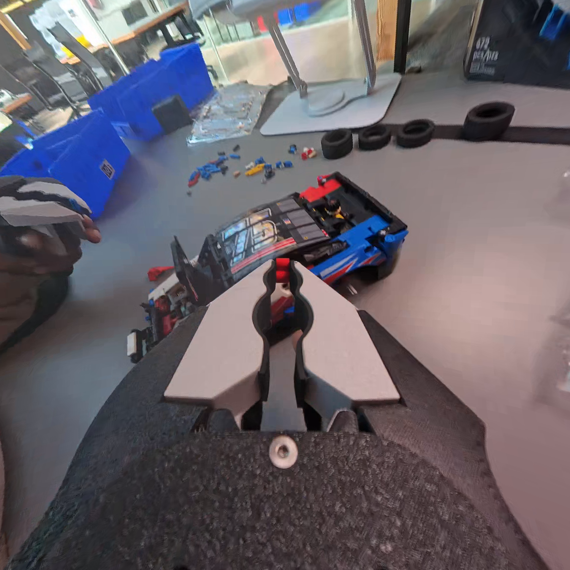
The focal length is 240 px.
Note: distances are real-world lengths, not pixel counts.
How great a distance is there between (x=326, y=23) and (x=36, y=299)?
4.643m

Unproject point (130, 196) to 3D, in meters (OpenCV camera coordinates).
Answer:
(-0.315, -0.181, 0.488)

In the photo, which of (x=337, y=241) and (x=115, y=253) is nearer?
(x=337, y=241)

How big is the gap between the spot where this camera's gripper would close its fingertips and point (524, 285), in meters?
0.185

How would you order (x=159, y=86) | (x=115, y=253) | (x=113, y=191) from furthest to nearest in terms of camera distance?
(x=159, y=86) > (x=113, y=191) > (x=115, y=253)

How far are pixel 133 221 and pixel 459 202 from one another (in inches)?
18.97

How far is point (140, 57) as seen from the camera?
2770 mm

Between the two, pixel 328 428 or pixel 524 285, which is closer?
pixel 328 428

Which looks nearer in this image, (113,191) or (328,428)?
(328,428)

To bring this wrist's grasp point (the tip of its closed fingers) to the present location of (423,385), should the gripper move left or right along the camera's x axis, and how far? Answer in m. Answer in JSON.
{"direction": "right", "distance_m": 0.039}

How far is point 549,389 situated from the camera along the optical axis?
14.7 centimetres

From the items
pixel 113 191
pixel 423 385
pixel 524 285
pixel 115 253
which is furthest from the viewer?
pixel 113 191

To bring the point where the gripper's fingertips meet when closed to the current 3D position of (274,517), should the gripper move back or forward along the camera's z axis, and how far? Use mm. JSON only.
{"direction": "back", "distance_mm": 111}

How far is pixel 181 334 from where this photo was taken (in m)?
0.083

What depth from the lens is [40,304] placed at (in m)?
0.365

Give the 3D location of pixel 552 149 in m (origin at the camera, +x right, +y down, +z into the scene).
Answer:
(0.269, -0.136, 0.240)

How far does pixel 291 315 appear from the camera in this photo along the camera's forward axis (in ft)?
0.689

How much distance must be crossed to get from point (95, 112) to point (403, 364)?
788 mm

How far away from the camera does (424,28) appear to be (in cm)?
216.0

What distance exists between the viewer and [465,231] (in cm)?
22.1

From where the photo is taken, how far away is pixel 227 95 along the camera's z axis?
1.828 ft

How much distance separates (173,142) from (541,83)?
2.155 ft

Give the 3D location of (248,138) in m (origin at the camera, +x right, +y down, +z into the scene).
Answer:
(-0.071, -0.285, 0.466)

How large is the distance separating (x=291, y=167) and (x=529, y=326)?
0.331m

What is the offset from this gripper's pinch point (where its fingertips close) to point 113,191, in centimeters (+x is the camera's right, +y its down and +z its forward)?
(-37.8, -19.1, 37.4)

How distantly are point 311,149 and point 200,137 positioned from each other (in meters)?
0.296

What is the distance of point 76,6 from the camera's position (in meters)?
2.844
